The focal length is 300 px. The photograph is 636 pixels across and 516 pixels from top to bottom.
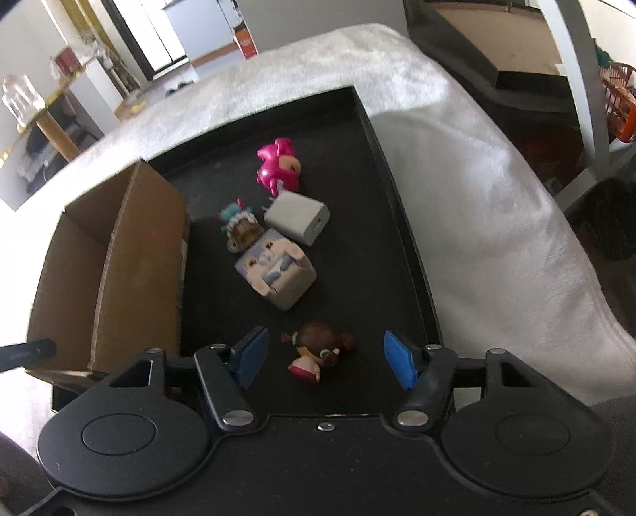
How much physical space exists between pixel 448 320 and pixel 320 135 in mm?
237

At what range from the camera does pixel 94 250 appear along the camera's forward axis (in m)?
0.281

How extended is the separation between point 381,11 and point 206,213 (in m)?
1.553

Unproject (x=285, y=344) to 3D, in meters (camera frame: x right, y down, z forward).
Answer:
(-0.029, 0.060, 0.209)

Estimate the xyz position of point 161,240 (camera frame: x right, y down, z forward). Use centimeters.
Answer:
(-13.6, -1.8, 21.8)

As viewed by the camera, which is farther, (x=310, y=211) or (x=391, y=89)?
(x=391, y=89)

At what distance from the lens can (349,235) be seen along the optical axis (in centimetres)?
24.3

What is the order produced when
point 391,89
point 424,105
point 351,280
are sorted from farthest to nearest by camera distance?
point 391,89, point 424,105, point 351,280

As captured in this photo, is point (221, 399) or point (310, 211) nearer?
point (221, 399)

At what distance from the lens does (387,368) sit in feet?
0.611

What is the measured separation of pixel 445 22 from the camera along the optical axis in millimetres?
374

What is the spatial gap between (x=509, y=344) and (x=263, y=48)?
1.649m

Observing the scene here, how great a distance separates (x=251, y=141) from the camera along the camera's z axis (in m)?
0.337

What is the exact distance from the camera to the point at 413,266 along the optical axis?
0.660 ft

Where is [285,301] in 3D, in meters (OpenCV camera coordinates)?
(-0.029, 0.028, 0.210)

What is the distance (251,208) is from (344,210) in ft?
0.303

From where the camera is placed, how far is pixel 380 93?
34.3 cm

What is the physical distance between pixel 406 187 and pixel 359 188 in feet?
0.140

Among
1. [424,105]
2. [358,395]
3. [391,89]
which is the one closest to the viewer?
[358,395]

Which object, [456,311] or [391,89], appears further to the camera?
[391,89]

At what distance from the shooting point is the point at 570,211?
0.435 meters

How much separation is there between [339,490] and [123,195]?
321mm

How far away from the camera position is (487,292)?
0.186 metres
